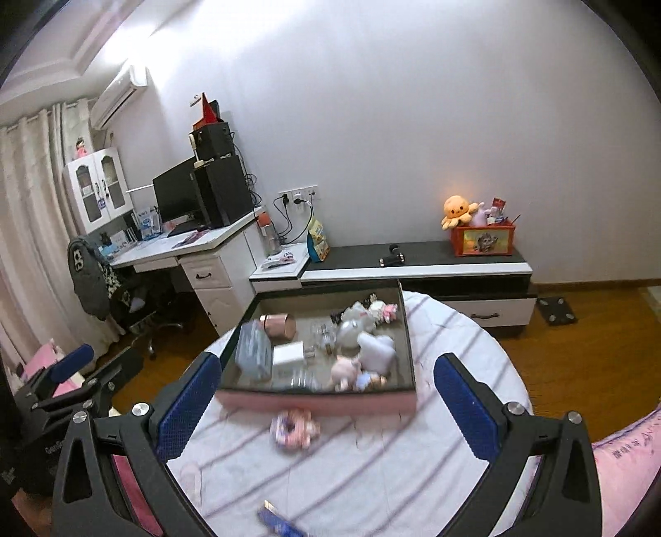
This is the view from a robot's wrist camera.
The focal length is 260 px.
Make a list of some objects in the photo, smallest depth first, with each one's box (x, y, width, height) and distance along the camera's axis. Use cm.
1. pink donut toy: [271, 409, 50, 40], 26.9 cm
2. white plush toy: [357, 333, 39, 42], 31.7 cm
3. white box: [272, 341, 34, 37], 37.1 cm
4. red box: [451, 220, 64, 37], 103.9 cm
5. orange octopus plush: [441, 195, 42, 35], 106.8 cm
6. black speaker: [192, 121, 43, 40], 110.6 cm
7. black speaker: [193, 155, 60, 73], 123.7 cm
8. black computer monitor: [153, 157, 48, 66], 142.9 cm
9. black office chair: [110, 273, 74, 87], 148.1 cm

